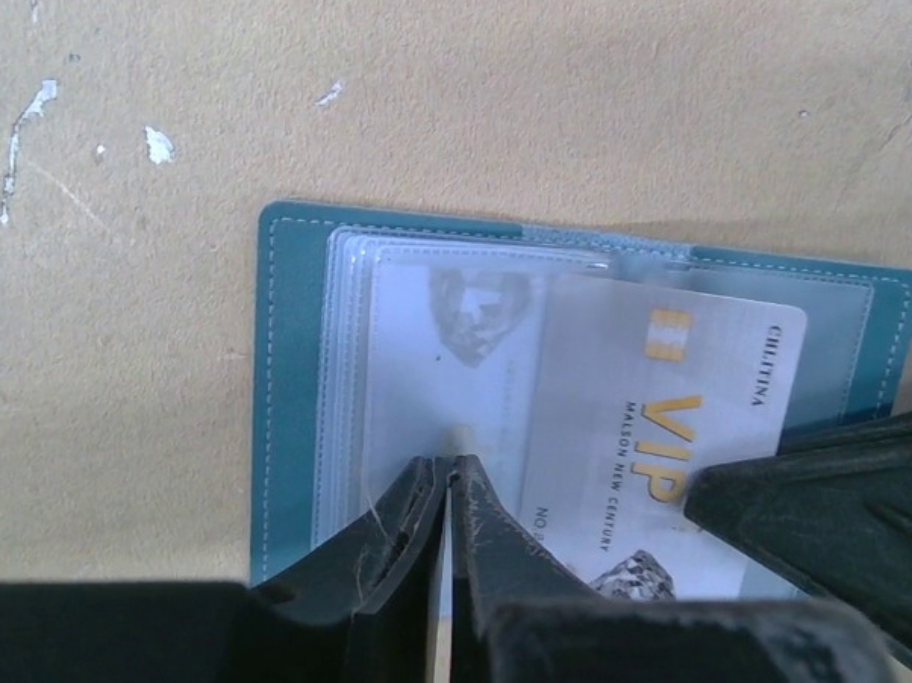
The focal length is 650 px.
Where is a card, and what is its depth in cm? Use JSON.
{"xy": [665, 361], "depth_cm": 15.1}
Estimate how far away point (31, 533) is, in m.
0.15
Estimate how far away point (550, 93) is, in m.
0.15
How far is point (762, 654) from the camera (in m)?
0.03
